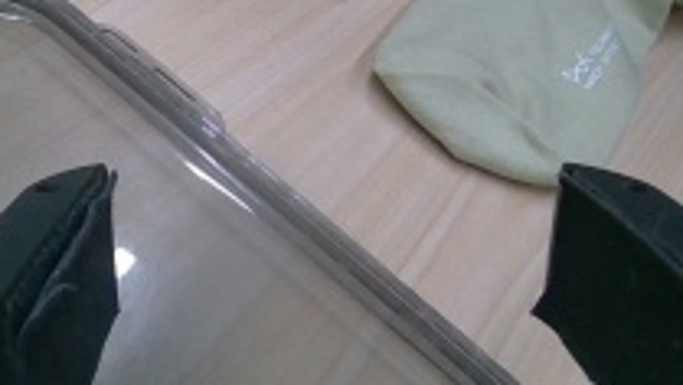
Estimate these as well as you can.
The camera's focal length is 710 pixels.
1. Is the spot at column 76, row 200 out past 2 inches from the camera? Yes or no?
yes
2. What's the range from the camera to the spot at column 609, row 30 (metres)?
approximately 0.258 metres
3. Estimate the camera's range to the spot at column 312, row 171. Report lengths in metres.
approximately 0.179 metres
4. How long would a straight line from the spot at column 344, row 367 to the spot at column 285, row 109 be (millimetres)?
approximately 70 millimetres
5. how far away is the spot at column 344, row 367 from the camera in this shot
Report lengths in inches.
approximately 6.0 inches
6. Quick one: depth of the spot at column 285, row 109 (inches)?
approximately 7.4 inches
